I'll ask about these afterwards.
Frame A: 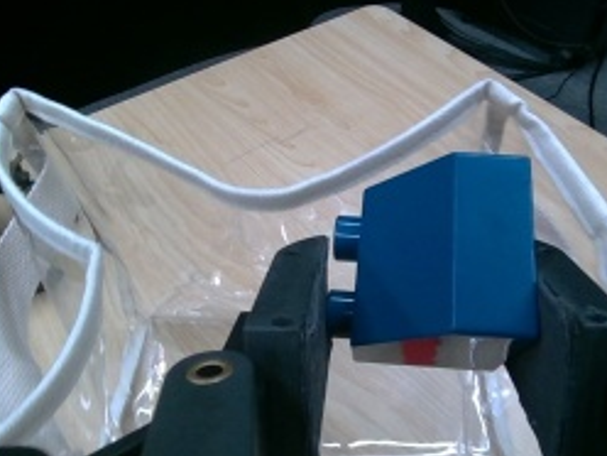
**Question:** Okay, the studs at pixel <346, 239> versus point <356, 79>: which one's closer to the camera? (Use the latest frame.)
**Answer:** the studs at pixel <346, 239>

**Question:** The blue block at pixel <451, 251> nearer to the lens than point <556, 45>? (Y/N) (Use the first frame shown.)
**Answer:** Y

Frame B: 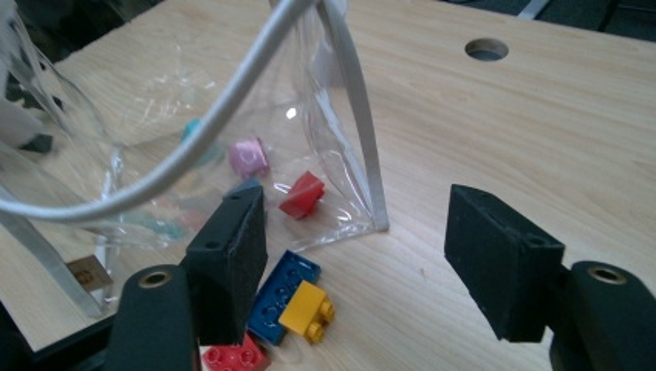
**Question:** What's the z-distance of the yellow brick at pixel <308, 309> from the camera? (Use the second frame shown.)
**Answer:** 0.217 m

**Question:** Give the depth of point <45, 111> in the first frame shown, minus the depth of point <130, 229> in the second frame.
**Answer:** -0.086 m

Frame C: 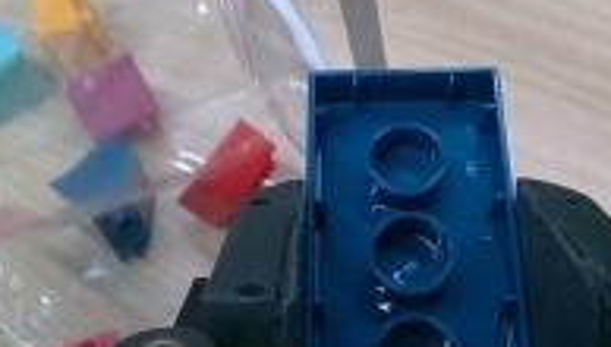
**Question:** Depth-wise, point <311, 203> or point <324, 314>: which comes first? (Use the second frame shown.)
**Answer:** point <324, 314>

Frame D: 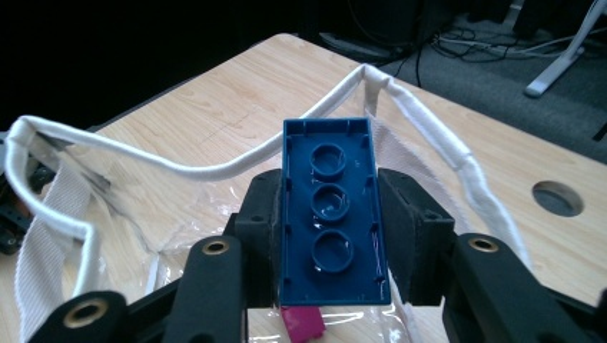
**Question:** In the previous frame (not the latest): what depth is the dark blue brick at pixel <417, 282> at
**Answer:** 0.093 m

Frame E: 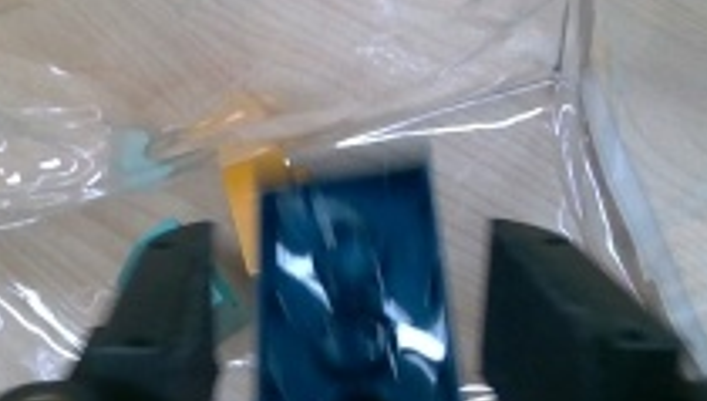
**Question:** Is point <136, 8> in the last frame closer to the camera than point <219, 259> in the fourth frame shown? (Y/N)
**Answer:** N

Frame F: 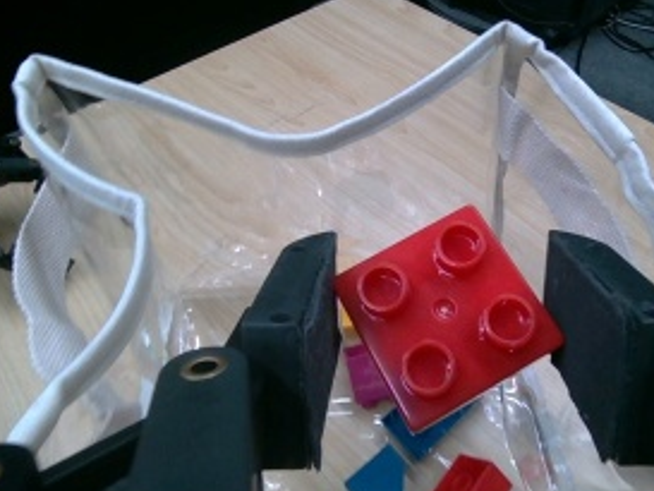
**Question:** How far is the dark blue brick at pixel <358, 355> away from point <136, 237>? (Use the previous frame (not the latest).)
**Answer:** 0.175 m

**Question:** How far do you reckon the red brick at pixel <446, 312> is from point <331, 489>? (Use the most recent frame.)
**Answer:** 0.243 m

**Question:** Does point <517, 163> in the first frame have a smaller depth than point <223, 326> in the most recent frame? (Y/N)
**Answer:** Y

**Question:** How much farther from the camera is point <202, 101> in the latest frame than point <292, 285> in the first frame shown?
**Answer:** 0.455 m

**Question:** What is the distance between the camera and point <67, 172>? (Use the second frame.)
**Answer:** 0.370 m

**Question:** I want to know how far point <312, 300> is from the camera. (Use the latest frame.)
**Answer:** 0.080 m

